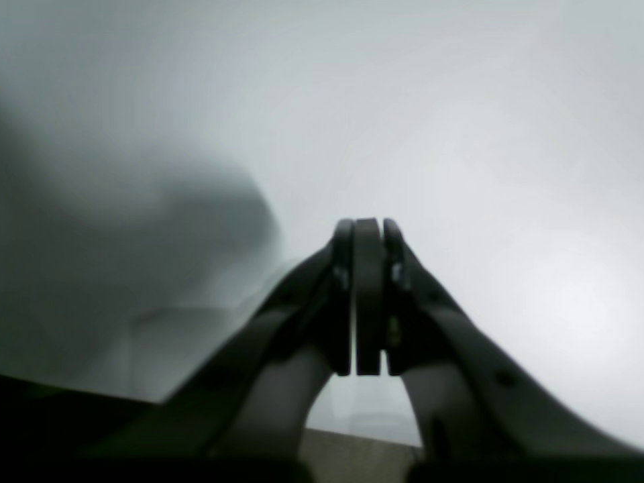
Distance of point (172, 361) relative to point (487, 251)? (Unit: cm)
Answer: 16.1 cm.
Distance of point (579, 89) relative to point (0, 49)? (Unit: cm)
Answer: 28.3 cm.
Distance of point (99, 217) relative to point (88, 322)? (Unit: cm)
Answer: 5.3 cm.
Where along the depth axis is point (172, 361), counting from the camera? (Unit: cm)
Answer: 18.8 cm.
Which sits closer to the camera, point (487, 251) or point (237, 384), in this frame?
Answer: Point (237, 384).
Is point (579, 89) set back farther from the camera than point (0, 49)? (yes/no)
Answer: No.
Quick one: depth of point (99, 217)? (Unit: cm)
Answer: 19.3 cm.
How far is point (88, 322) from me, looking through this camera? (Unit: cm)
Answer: 19.5 cm.
